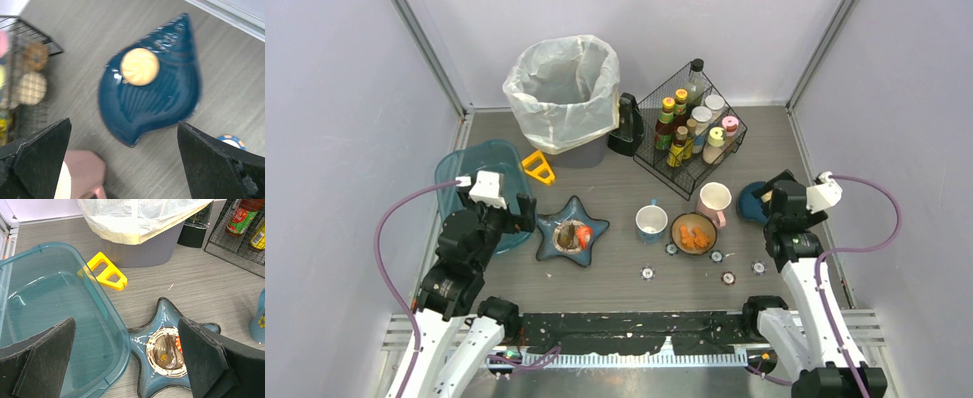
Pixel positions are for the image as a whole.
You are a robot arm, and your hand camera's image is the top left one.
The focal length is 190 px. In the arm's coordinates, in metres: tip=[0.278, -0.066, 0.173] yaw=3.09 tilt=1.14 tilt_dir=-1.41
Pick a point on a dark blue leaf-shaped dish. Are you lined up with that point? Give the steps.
Dark blue leaf-shaped dish: at (149, 102)
Spot straight below the gripper: (167, 135)
Error right in the picture ≈ -0.021 m
Error up in the picture ≈ 0.051 m
Picture right, in the arm's axes = (cos(yaw), sin(yaw)) = (cos(3.09), sin(3.09)) = (-0.999, 0.052)
Picture up, in the arm's axes = (-sin(yaw), cos(yaw)) = (-0.052, -0.999)
Move = error right × picture right + error up × picture up = -0.021 × (-0.999, 0.052) + 0.051 × (-0.052, -0.999) = (0.018, -0.052) m
Target = tip + move = (0.278, -0.066) + (0.018, -0.052) = (0.296, -0.118) m
Distance to move = √(0.018² + (-0.052)²) = 0.055 m
Lined up (within 0.02 m)? 0.055 ≥ 0.02, so no
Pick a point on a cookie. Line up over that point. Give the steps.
Cookie: at (140, 66)
Spot straight below the gripper: (167, 135)
Error right in the picture ≈ -0.025 m
Error up in the picture ≈ 0.100 m
Picture right, in the arm's axes = (cos(yaw), sin(yaw)) = (cos(3.09), sin(3.09)) = (-0.999, 0.052)
Picture up, in the arm's axes = (-sin(yaw), cos(yaw)) = (-0.052, -0.999)
Move = error right × picture right + error up × picture up = -0.025 × (-0.999, 0.052) + 0.100 × (-0.052, -0.999) = (0.020, -0.101) m
Target = tip + move = (0.278, -0.066) + (0.020, -0.101) = (0.298, -0.167) m
Distance to move = √(0.020² + (-0.101)²) = 0.103 m
Lined up already (within 0.02 m)? 0.103 ≥ 0.02, so no
